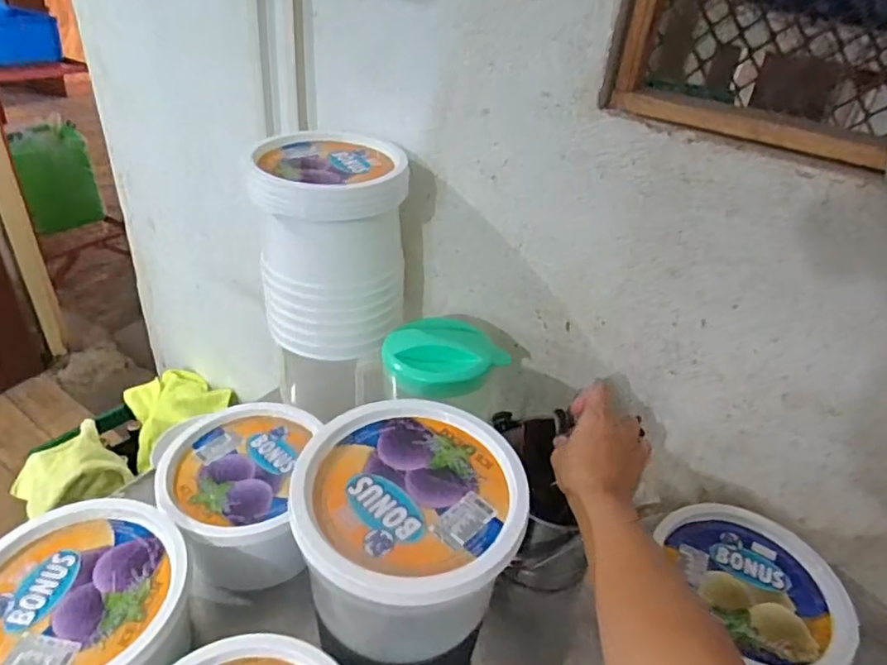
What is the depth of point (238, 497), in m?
0.568
